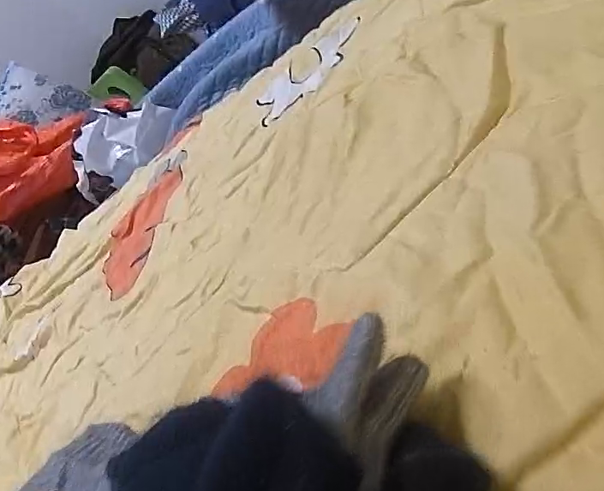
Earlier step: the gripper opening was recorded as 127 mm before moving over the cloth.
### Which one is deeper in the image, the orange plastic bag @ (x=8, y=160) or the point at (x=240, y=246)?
the orange plastic bag @ (x=8, y=160)

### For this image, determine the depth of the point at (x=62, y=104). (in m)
2.271 m

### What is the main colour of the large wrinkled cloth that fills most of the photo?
Yellow

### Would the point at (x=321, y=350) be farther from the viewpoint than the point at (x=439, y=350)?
yes

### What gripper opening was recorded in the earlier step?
The recorded gripper opening was 127 mm.

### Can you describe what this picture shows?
A wrinkled cloth with printed shapes fills most of the view, with dark and grey gripper parts at the bottom edge and a pile of bags and fabrics at the upper left.

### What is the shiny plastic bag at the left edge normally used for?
Carrying or holding things

